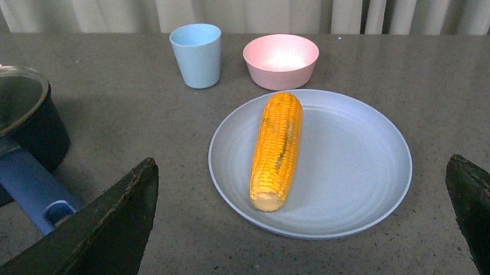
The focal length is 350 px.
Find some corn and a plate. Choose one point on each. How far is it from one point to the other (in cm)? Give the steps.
Corn: pixel (276, 149), depth ≈ 36.6 cm
Plate: pixel (353, 179), depth ≈ 38.9 cm
Offset in the image plane ≈ 9.3 cm
Depth offset = 38.9 − 36.6 = 2.3 cm
Distance = √(offset in the image plane² + depth offset²) = √(9.3² + 2.3²) = 9.6 cm
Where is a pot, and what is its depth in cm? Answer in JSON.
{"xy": [30, 135], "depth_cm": 37.0}
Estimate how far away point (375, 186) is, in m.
0.38
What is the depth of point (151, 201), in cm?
9.4
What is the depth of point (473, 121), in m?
0.48
